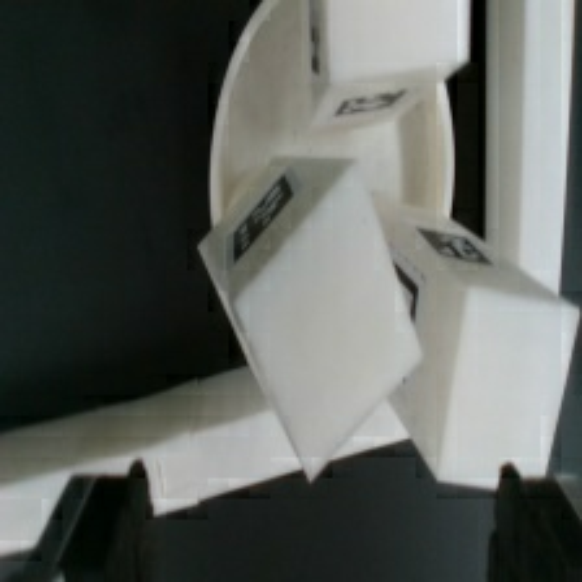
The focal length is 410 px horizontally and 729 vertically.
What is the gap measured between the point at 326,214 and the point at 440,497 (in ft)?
0.600

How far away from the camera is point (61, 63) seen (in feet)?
0.583

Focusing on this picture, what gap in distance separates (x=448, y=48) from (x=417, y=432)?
0.224ft

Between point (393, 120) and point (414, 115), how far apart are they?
0.010 m

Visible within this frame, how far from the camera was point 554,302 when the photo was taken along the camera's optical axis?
0.390 ft

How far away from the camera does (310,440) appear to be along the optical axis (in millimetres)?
106

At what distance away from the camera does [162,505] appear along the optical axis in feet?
0.617

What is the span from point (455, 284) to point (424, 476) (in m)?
0.136

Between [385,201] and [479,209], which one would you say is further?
[479,209]

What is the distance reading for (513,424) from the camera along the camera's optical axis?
12.4cm

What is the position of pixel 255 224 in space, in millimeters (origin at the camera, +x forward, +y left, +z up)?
(123, 12, 10)

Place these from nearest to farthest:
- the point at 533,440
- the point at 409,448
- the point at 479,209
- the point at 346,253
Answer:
the point at 346,253 < the point at 533,440 < the point at 479,209 < the point at 409,448

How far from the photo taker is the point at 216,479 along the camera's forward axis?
0.188 m

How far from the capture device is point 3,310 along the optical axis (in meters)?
0.195

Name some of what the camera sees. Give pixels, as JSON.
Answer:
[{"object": "round seat", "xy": [274, 157]}]

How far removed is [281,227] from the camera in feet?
0.341

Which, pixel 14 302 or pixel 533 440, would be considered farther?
pixel 14 302

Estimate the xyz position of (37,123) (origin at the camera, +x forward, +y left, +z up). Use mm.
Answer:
(181, 113, 40)
